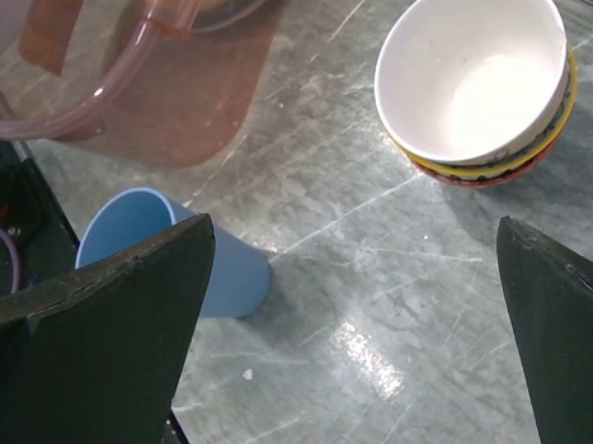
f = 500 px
L/R offset from the fingertips to the red-patterned bowl @ (508,176): right by 9.2 cm
forward reach from fingertips to the red-patterned bowl @ (508,176): 11.7 cm
